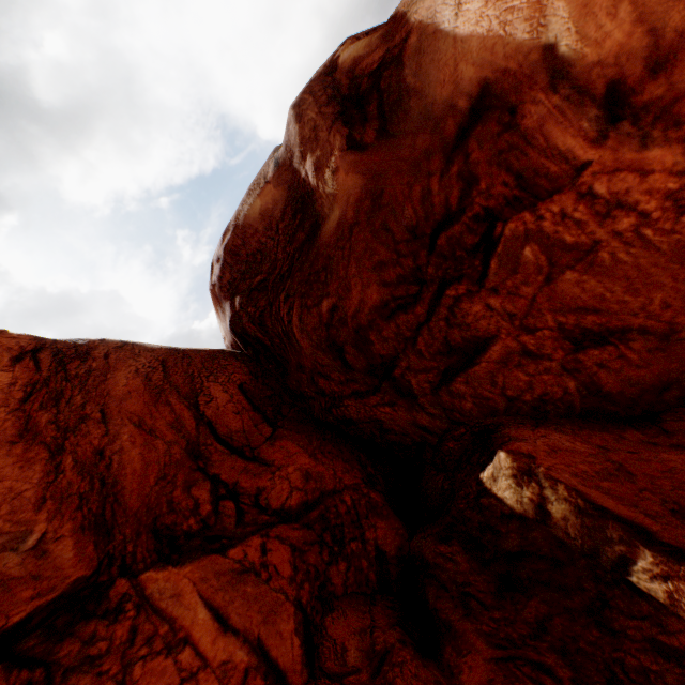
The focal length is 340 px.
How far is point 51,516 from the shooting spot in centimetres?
623

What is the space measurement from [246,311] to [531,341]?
8.84 m

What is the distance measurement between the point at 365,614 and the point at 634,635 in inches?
154

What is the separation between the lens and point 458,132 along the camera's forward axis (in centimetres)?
689

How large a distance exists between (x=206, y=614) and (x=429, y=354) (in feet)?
20.5

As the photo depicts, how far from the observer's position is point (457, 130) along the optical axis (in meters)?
6.88

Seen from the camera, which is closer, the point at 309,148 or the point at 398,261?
the point at 398,261

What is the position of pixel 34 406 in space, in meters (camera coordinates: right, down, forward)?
(-7.05, 1.46, 7.85)

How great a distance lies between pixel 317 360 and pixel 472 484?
5.37m

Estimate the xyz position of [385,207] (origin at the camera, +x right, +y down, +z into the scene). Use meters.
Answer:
(0.98, -3.06, 7.75)

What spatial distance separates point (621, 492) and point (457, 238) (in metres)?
4.99

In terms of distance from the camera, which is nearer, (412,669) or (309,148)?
(412,669)

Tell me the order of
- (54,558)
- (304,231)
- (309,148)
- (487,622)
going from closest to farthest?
(487,622) < (54,558) < (309,148) < (304,231)

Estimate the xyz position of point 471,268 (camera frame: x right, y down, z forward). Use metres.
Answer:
(2.52, -1.45, 6.68)

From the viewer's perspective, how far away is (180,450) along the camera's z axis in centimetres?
824

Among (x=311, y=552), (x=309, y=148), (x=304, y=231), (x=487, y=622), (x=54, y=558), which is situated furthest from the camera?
(x=304, y=231)

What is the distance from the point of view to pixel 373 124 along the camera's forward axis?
8.07 metres

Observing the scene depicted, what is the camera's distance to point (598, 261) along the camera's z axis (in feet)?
18.3

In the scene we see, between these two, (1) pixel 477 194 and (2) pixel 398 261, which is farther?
(2) pixel 398 261

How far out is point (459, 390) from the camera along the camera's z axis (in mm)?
8016

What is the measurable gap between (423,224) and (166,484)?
773 cm

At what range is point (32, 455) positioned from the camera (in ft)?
23.1

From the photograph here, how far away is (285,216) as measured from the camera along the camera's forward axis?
432 inches
